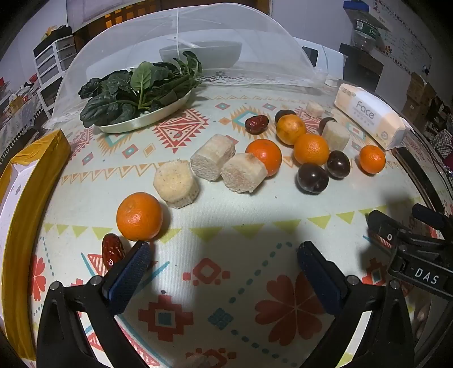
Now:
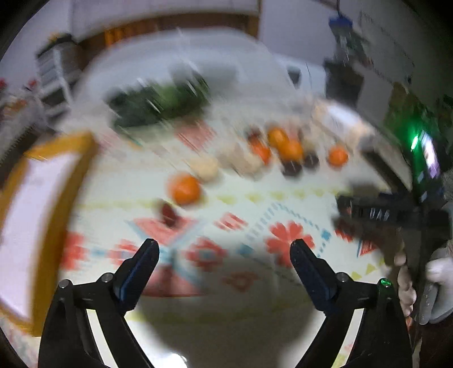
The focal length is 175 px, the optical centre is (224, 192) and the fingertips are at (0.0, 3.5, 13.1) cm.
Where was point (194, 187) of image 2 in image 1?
[153, 212]
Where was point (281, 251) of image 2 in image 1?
[277, 321]
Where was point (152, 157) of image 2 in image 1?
[120, 161]
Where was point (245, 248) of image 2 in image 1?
[221, 315]
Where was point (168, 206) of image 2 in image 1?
[112, 243]
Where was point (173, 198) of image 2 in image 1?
[121, 230]
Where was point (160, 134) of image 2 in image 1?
[138, 129]
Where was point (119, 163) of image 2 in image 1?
[84, 168]
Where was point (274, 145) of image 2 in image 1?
[285, 142]
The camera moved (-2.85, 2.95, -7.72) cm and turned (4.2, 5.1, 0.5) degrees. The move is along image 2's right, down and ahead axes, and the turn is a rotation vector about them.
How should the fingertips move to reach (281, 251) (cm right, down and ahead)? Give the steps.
Same point in image 1: (277, 321)
Lens distortion: too large to triangulate
Depth by eye ≈ 15.9 cm
Right of the camera ≈ 5.5 cm
Down from the camera ≈ 5.8 cm
Offset = (right, down, depth) − fingertips = (5.5, 5.8, 15.9) − (0.0, 3.5, 13.1) = (5.5, 2.3, 2.8) cm
Is that point where the fingertips would close? no
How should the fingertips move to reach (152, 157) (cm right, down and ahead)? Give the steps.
Same point in image 1: (120, 161)
Lens distortion: too large to triangulate
Depth by eye ≈ 24.3 cm
Right of the camera ≈ -11.0 cm
Down from the camera ≈ -5.2 cm
Offset = (right, down, depth) − fingertips = (-11.0, -5.2, 24.3) − (0.0, 3.5, 13.1) = (-11.0, -8.7, 11.2) cm
Is that point where the fingertips would close? no
